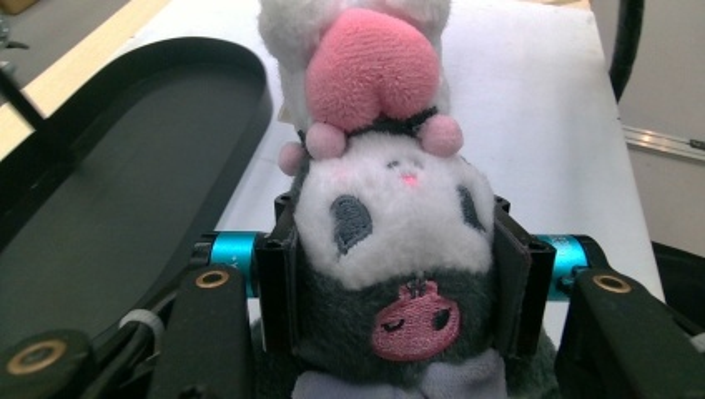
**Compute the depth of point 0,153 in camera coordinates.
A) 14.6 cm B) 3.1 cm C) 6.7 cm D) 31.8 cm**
D) 31.8 cm

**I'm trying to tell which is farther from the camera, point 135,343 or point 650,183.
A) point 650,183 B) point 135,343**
A) point 650,183

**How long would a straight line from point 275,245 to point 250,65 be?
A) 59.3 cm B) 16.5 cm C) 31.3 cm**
C) 31.3 cm

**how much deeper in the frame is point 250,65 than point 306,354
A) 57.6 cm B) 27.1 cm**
B) 27.1 cm

